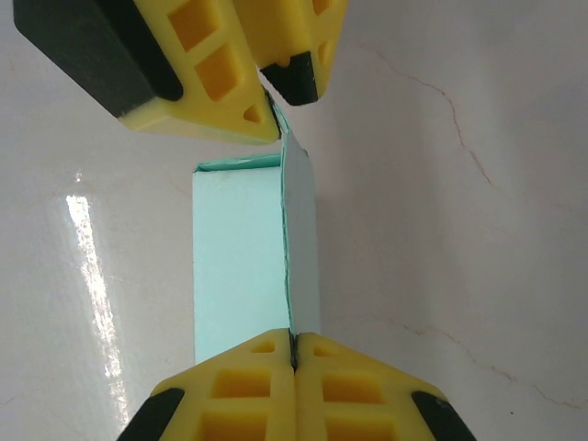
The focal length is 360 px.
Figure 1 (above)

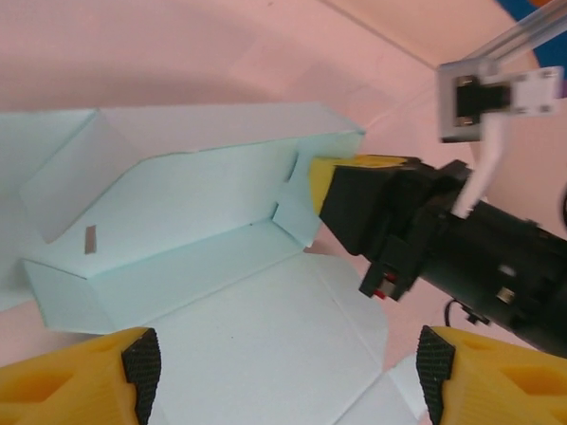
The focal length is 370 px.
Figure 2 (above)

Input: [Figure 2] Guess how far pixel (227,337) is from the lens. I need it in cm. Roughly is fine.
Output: 24 cm.
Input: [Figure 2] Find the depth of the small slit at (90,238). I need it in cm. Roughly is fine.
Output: 19 cm.
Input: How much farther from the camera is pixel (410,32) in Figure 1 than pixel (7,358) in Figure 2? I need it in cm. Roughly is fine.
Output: 7 cm.
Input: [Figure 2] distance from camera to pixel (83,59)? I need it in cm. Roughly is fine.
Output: 25 cm.
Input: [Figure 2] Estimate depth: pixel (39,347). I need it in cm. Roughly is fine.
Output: 19 cm.
